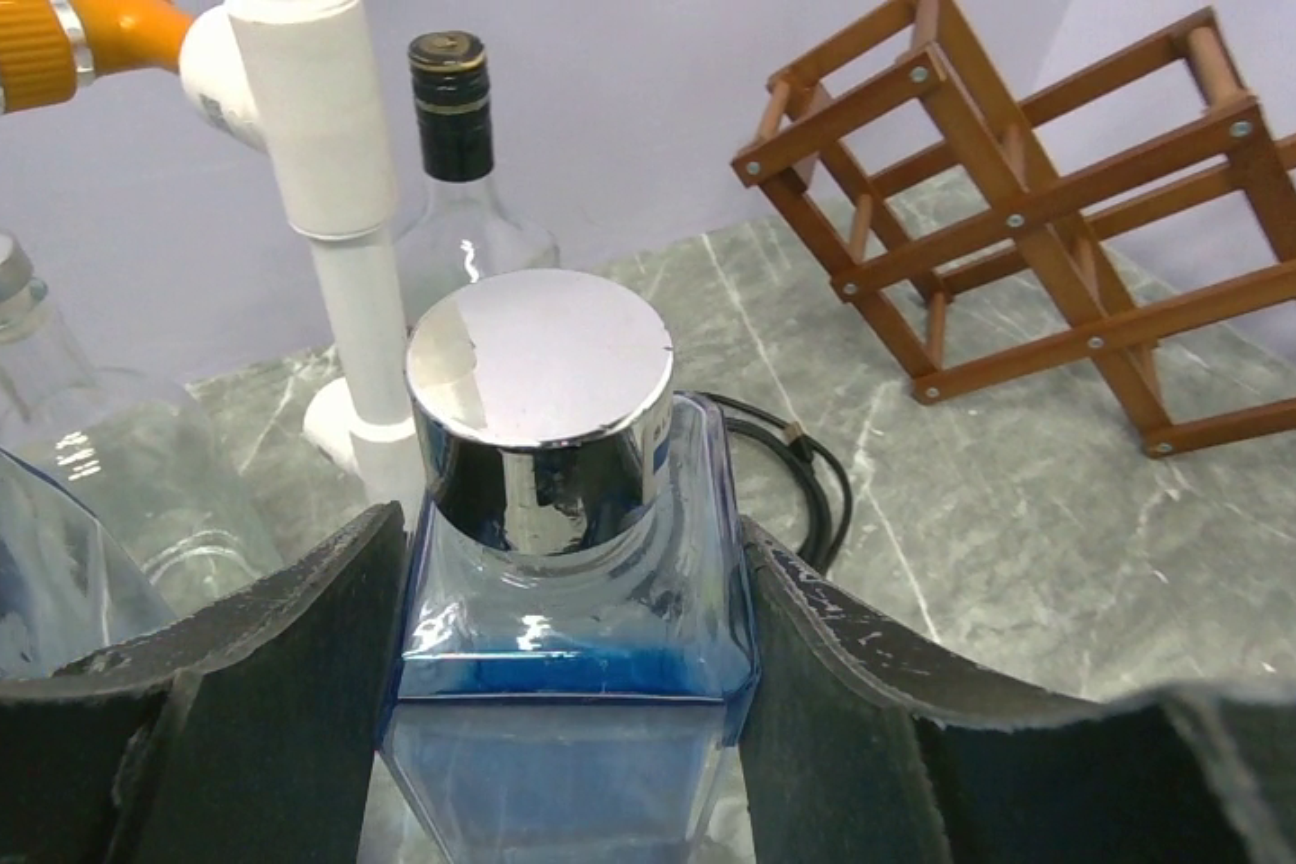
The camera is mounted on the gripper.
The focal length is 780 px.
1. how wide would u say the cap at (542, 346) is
Roughly 3.1 centimeters.
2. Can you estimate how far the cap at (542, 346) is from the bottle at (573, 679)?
Roughly 4.5 centimeters.
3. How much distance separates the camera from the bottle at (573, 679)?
Roughly 10.5 centimeters.
